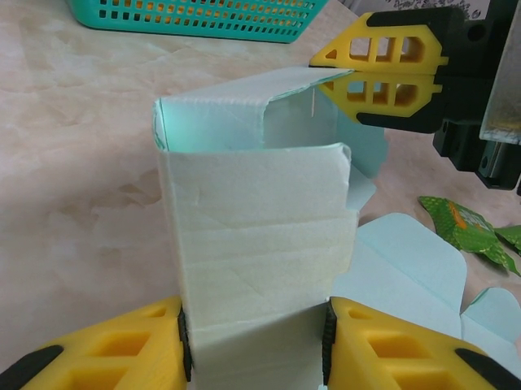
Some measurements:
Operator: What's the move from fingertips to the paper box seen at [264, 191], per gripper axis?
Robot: Roughly 0.001 m right, 0.043 m up and 0.007 m back.
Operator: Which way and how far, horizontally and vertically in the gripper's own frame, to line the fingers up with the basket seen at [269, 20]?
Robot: The in-plane displacement from the gripper axis to the basket seen at [269, 20] amounts to 0.013 m right and 0.096 m up.
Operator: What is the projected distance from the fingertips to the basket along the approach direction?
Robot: Roughly 0.376 m.
